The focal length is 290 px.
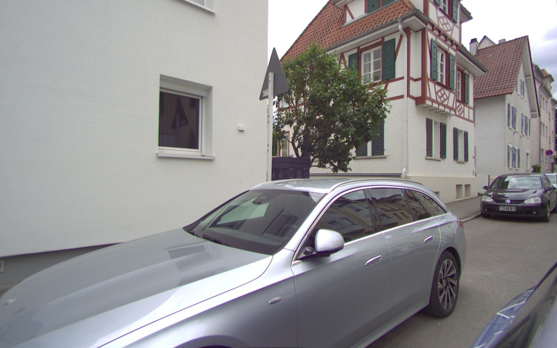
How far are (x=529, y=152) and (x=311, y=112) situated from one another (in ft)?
91.8

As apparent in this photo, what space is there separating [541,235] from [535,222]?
7.55ft

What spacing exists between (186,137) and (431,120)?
36.1 ft

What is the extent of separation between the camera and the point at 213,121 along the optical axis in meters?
5.53

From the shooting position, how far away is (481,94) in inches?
840

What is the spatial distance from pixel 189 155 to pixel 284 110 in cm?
335

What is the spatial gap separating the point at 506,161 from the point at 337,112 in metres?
19.1

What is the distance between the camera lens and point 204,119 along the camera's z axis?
5706mm

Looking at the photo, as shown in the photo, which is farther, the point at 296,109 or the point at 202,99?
the point at 296,109

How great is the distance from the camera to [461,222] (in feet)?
29.2

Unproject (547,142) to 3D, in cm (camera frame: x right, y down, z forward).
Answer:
(2979, -300, 3148)

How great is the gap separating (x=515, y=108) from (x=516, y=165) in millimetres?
4193

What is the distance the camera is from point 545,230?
24.2ft

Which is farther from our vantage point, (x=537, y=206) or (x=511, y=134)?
(x=511, y=134)

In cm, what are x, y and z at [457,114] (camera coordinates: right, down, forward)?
(915, -268, 1443)

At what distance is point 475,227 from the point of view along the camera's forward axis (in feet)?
26.5

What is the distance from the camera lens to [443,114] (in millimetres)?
13326

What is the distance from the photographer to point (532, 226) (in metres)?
8.05

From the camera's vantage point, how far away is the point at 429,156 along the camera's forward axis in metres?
12.2

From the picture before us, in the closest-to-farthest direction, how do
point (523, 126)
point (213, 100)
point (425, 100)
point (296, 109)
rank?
point (213, 100)
point (296, 109)
point (425, 100)
point (523, 126)

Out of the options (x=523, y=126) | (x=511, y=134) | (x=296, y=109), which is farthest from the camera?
(x=523, y=126)

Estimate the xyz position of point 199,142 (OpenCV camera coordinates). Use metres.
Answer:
(-1.48, -0.53, 5.62)

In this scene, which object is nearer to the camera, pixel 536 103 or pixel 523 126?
pixel 523 126
